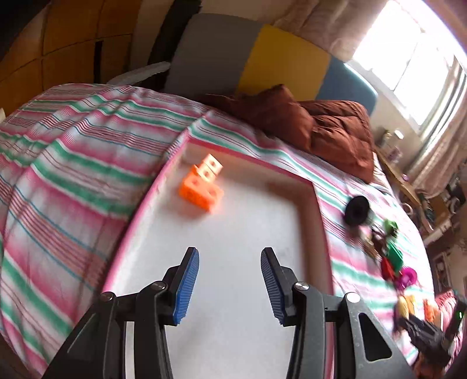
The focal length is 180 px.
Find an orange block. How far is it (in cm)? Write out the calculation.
Position in the image: (201, 192)
Endpoints: (182, 182), (217, 201)
Size in pixels = √((217 - 182)² + (201 - 182)²) = 40 px
True size ≈ 4.1 cm
Distance from the camera = focal length × true size / size in pixels = 180 × 4.1 / 40 = 18.4 cm
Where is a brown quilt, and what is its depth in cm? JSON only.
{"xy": [329, 129], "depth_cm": 37.7}
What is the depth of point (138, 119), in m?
0.268
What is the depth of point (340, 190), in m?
0.333
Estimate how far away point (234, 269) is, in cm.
15.8
